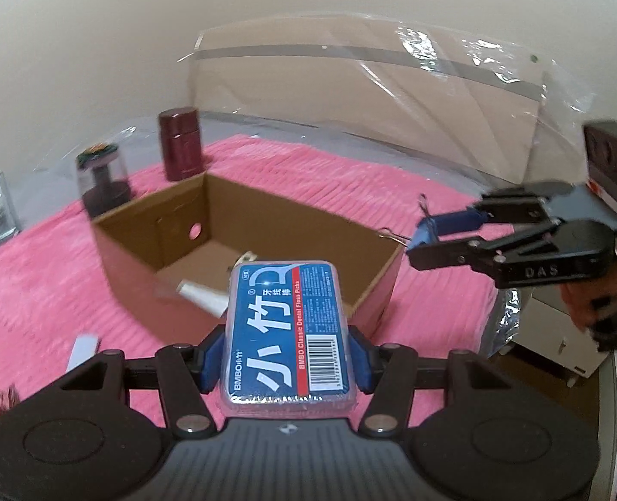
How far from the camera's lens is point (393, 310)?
17.32 inches

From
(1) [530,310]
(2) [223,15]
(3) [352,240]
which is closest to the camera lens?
(3) [352,240]

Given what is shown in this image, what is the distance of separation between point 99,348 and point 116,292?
83 millimetres

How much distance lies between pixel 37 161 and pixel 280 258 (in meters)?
1.237

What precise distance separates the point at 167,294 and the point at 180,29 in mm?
1623

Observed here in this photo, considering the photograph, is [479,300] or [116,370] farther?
[479,300]

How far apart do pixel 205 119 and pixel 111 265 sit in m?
1.357

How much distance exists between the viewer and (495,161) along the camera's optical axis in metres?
0.892

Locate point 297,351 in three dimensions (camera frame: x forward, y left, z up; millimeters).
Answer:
(120, 4, -39)

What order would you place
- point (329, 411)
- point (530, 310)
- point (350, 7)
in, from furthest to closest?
point (350, 7)
point (530, 310)
point (329, 411)

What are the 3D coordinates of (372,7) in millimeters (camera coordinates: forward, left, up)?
(922, -253, 899)

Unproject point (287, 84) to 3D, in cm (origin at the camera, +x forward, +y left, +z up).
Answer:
(122.1, 7.8, 70.1)

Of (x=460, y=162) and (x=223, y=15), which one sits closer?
(x=460, y=162)

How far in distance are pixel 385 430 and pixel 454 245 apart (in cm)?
15.9

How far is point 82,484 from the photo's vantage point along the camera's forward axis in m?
0.034

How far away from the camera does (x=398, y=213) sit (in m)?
0.677

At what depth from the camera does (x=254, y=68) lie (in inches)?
50.43

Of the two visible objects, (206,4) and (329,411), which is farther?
(206,4)

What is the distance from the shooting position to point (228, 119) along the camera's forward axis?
56.77 inches

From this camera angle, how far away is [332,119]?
1176 millimetres

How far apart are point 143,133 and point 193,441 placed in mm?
1438

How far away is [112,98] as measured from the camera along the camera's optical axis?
1.150 meters

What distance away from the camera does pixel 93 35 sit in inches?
36.19
